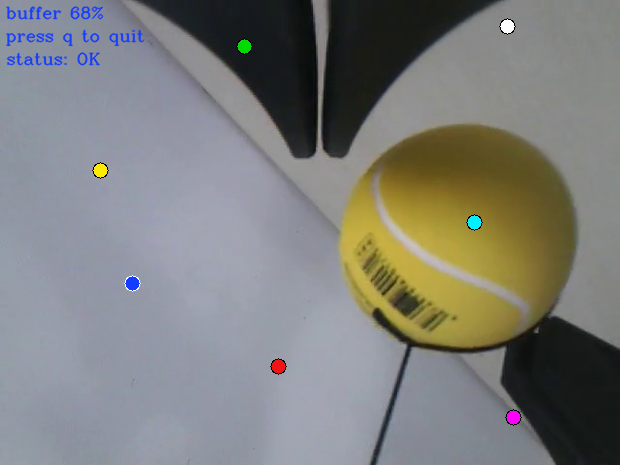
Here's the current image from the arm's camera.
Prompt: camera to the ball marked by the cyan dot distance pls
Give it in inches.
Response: I'd estimate 3.9 in.

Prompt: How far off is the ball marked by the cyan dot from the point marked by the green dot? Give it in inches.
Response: Roughly 2.3 in.

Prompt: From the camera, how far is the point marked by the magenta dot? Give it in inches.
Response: It's about 26.1 in away.

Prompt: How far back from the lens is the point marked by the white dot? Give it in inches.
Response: Depth: 10.3 in.

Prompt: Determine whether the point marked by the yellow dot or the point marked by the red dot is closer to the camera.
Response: The point marked by the yellow dot is closer to the camera.

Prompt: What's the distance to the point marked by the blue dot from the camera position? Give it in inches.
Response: The point marked by the blue dot sits about 12.2 in away.

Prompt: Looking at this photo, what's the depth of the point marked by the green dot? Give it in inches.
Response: The point marked by the green dot sits about 2.8 in away.

